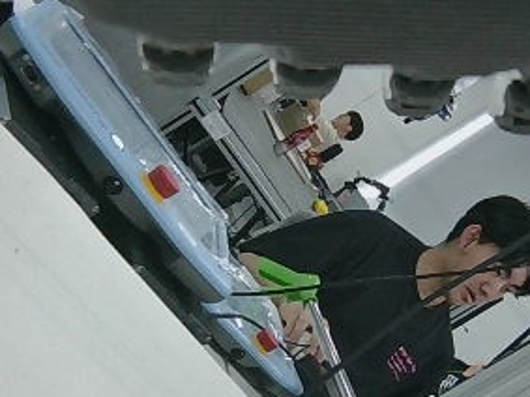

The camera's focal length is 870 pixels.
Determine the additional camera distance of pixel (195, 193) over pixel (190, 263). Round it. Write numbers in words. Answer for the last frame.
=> eighteen centimetres
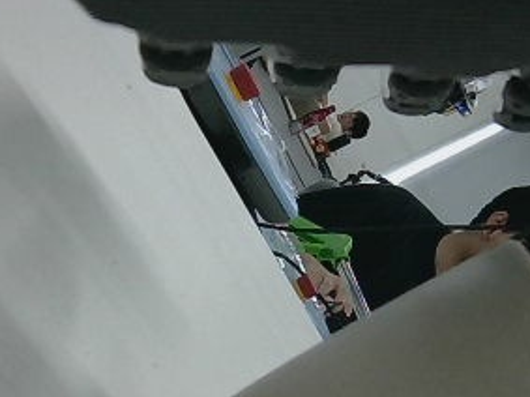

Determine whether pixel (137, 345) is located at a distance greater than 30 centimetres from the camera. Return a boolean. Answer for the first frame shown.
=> true
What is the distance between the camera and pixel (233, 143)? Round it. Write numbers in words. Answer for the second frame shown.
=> seventy-one centimetres
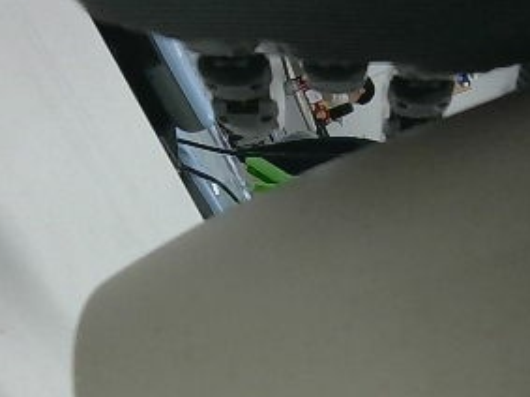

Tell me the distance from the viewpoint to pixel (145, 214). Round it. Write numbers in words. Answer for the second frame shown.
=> thirty-five centimetres
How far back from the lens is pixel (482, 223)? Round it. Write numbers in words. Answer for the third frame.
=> eleven centimetres
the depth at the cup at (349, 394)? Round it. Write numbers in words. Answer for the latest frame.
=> eleven centimetres
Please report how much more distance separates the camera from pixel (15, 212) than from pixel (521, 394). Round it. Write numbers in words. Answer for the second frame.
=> nine centimetres
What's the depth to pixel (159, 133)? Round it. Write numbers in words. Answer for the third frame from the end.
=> ninety-four centimetres
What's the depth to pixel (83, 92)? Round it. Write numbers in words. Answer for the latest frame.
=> forty-eight centimetres
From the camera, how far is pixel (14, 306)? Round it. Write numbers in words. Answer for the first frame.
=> forty-five centimetres
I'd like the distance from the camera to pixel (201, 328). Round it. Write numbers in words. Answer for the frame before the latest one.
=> thirty-five centimetres
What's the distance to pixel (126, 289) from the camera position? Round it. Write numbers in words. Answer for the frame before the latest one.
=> twenty-eight centimetres
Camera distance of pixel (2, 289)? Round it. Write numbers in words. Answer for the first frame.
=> forty-four centimetres
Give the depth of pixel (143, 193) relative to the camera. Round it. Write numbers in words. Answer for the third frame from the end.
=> seventy-four centimetres
